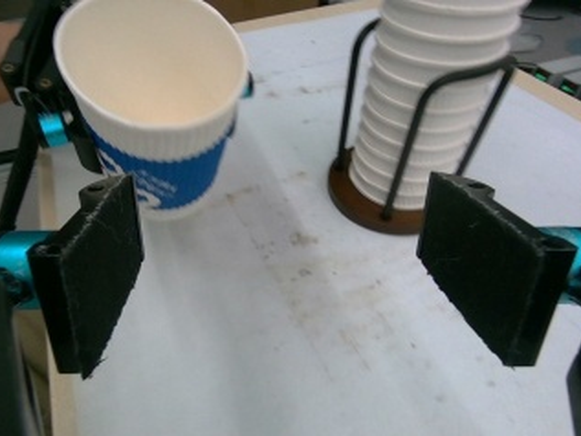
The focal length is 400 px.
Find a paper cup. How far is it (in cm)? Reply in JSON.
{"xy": [151, 57], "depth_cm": 17.5}
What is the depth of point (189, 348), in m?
0.246
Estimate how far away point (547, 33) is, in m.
2.025
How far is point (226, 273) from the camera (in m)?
0.284
